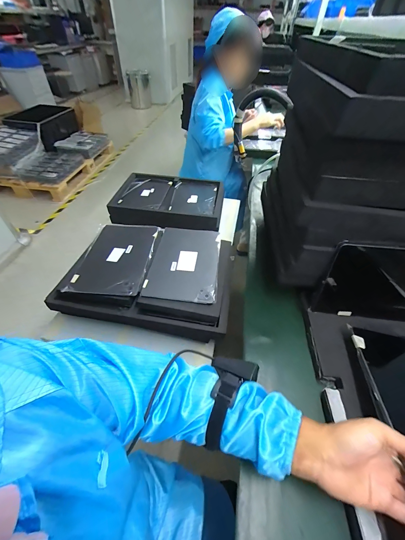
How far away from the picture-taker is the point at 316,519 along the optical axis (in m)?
0.309

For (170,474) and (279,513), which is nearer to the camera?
(279,513)

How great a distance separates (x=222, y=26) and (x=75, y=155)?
5.133 feet

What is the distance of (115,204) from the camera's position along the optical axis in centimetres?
88.6

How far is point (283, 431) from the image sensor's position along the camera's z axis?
11.63 inches

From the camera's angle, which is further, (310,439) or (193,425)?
(193,425)

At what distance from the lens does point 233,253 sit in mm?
686

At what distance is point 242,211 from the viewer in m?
1.362

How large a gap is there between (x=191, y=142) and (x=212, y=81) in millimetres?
246

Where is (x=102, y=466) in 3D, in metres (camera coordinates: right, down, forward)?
(-0.103, 0.203, 0.243)

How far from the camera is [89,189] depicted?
6.431 ft

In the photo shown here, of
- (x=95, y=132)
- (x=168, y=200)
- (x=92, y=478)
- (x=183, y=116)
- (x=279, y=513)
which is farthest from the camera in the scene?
(x=95, y=132)

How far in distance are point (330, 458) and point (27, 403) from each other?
32.2cm

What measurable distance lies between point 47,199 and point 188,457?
1.997m

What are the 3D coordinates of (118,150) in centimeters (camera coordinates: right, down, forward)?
(-87.7, -124.4, 244.7)

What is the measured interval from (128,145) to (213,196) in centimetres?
196.9

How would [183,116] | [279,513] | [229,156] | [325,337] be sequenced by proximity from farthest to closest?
[183,116], [229,156], [325,337], [279,513]

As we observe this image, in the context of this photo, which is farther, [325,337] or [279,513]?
[325,337]

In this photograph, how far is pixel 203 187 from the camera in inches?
39.51

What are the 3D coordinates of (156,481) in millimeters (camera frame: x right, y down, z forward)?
(-89, 410, 455)

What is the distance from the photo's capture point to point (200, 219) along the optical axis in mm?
883

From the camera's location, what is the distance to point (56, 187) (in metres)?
1.809

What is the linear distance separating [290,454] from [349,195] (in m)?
0.369
